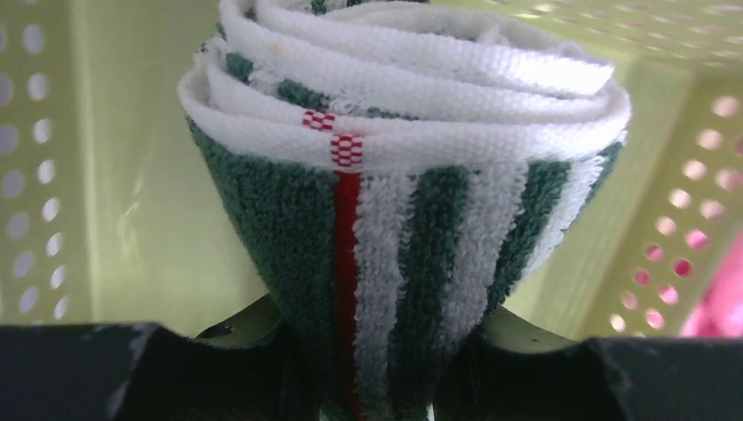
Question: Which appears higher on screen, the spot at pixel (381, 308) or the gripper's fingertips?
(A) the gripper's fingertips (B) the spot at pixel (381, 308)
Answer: (A) the gripper's fingertips

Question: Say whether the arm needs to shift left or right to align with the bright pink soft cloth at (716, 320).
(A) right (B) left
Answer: (A) right

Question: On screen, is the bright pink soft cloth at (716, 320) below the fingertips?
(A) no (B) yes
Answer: (B) yes

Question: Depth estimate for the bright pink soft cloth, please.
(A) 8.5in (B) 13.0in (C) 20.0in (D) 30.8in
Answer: (A) 8.5in

